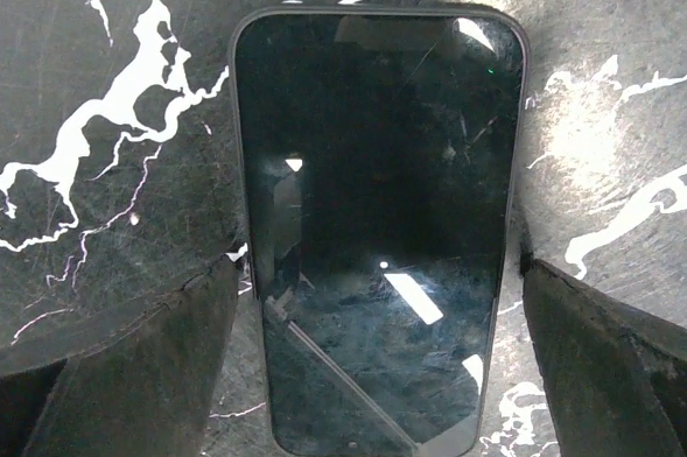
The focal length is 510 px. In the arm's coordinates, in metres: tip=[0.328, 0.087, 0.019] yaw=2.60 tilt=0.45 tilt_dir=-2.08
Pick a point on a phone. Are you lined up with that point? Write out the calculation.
Phone: at (379, 89)
Where the gripper would land: (378, 270)
Offset right in the picture ≈ 0.000 m
Offset up in the picture ≈ 0.054 m
Picture right, in the arm's axes = (cos(yaw), sin(yaw)) = (cos(2.60), sin(2.60)) = (-0.857, 0.516)
Picture up, in the arm's axes = (-sin(yaw), cos(yaw)) = (-0.516, -0.857)
Move = offset right × picture right + offset up × picture up = 0.000 × (-0.857, 0.516) + 0.054 × (-0.516, -0.857) = (-0.028, -0.046) m
Goal = tip + move = (0.328, 0.087) + (-0.028, -0.046) = (0.300, 0.041) m
Distance to move = √((-0.028)² + (-0.046)²) = 0.054 m
Lined up (within 0.02 m)? 0.054 ≥ 0.02, so no
